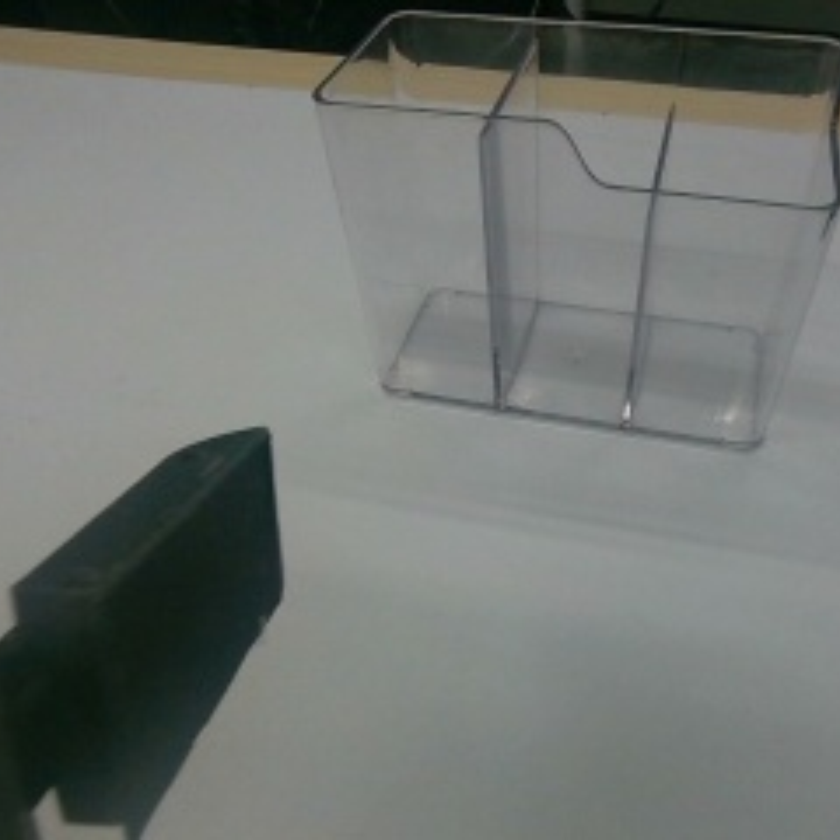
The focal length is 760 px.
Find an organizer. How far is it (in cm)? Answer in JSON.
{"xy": [663, 225], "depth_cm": 18.5}
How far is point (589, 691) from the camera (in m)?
0.189
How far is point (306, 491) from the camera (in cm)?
23.1
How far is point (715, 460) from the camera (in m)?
0.239
